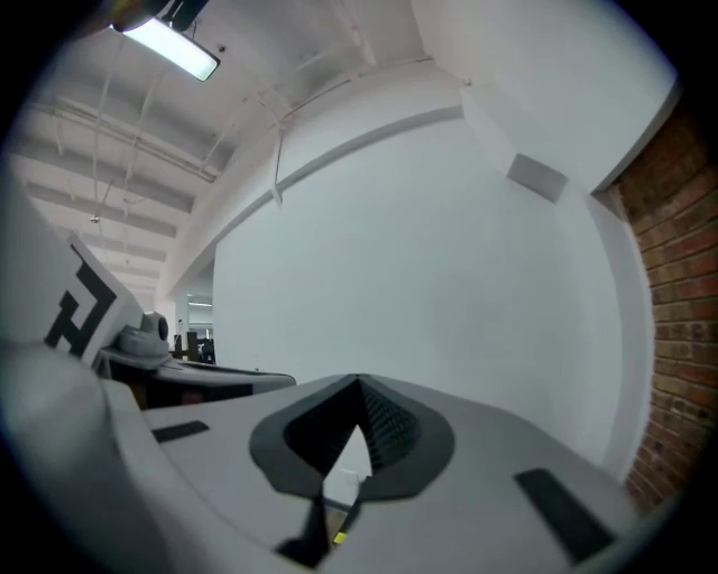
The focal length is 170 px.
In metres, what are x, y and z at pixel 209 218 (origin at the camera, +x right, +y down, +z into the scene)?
(-1.840, -0.856, 1.568)

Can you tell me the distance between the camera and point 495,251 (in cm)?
50.4

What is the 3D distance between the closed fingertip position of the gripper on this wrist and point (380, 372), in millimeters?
586

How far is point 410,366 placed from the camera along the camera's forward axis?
576 mm

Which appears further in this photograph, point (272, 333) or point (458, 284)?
point (272, 333)

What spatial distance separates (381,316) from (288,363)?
22.50 inches

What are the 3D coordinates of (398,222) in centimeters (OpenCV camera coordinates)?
(16.0, -27.3, 66.8)

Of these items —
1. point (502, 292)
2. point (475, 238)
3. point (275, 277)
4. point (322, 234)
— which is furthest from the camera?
point (275, 277)

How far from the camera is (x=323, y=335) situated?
74.5cm

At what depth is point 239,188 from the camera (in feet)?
4.21

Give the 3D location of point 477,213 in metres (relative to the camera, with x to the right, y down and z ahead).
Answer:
(0.447, -0.286, 0.542)

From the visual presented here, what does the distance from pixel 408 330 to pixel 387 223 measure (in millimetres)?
443

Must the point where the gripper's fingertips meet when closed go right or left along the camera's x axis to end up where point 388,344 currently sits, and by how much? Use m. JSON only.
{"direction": "right", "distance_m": 0.115}

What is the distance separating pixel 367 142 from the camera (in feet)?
2.60

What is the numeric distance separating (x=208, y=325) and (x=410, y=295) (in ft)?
20.44

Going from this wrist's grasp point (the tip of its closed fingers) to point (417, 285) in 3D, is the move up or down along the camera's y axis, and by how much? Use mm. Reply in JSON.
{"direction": "up", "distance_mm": 64}

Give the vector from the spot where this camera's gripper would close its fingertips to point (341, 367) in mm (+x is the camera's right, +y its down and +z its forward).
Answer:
(-74, 288, 583)

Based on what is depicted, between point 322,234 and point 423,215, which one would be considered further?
point 322,234

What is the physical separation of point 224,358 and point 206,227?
1561 millimetres

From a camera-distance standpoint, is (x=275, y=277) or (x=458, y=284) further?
(x=275, y=277)

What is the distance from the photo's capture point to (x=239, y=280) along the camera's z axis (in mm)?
1114

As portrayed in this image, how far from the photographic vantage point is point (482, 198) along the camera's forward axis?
53.6 cm

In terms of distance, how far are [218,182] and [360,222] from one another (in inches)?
97.08

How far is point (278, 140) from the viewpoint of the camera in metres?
1.12

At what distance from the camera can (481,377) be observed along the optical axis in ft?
1.54

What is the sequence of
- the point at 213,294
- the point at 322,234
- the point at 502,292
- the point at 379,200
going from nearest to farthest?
the point at 502,292, the point at 379,200, the point at 322,234, the point at 213,294

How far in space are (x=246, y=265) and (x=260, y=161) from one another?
984 millimetres
